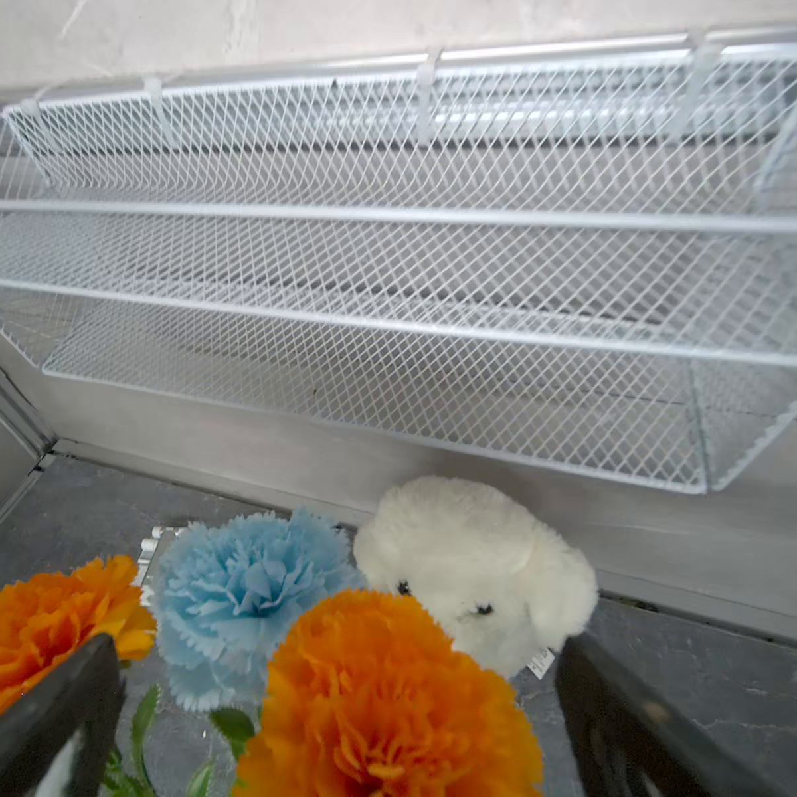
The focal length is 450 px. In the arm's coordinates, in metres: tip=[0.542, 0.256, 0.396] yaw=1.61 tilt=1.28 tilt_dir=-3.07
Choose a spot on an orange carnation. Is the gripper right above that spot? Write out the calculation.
Orange carnation: at (0, 649)
Where the gripper would land: (358, 683)
Error right in the image ≈ -0.101 m
Error up in the image ≈ 0.011 m
Image right, in the arm's axes = (cos(yaw), sin(yaw)) = (cos(1.61), sin(1.61)) = (-0.039, 0.999)
Image up, in the arm's axes = (-sin(yaw), cos(yaw)) = (-0.999, -0.039)
Move = error right × image right + error up × image up = -0.101 × (-0.039, 0.999) + 0.011 × (-0.999, -0.039) = (-0.007, -0.101) m
Target = tip + move = (0.542, 0.256) + (-0.007, -0.101) = (0.535, 0.155) m
Distance to move = √((-0.007)² + (-0.101)²) = 0.101 m
Lined up (within 0.02 m)? 0.101 ≥ 0.02, so no
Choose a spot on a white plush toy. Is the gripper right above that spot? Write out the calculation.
White plush toy: at (452, 546)
Where the gripper would land: (358, 683)
Error right in the image ≈ 0.049 m
Error up in the image ≈ 0.110 m
Image right, in the arm's axes = (cos(yaw), sin(yaw)) = (cos(1.61), sin(1.61)) = (-0.039, 0.999)
Image up, in the arm's axes = (-sin(yaw), cos(yaw)) = (-0.999, -0.039)
Move = error right × image right + error up × image up = 0.049 × (-0.039, 0.999) + 0.110 × (-0.999, -0.039) = (-0.112, 0.045) m
Target = tip + move = (0.542, 0.256) + (-0.112, 0.045) = (0.430, 0.301) m
Distance to move = √((-0.112)² + 0.045²) = 0.121 m
Lined up (within 0.02 m)? 0.121 ≥ 0.02, so no
